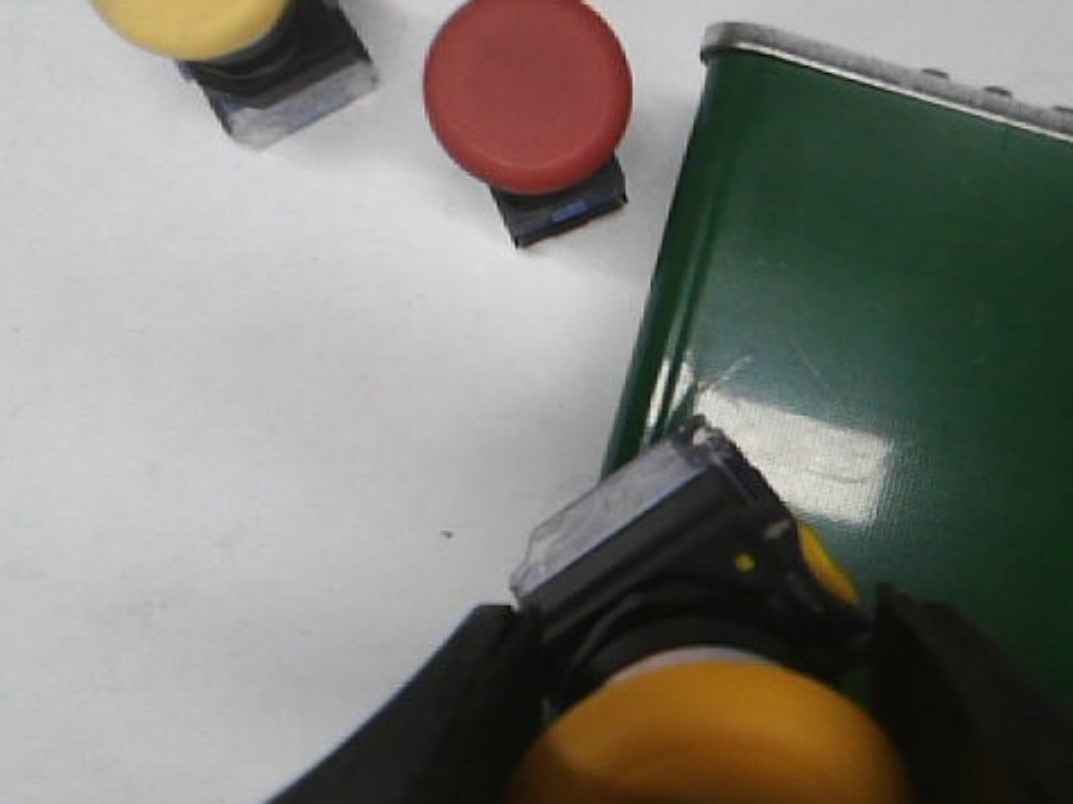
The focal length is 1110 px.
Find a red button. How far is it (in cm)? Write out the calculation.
Location: (527, 73)
Edge pixels: (425, 90), (631, 90)
Span in the image = 631 - 425 = 206 px
True span ≈ 3.8 cm
Distance = focal length · true span / span in the image = 1110 · 3.8 / 206 = 20.5 cm
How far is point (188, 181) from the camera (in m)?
0.273
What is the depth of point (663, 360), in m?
0.215
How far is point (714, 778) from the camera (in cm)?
9.6
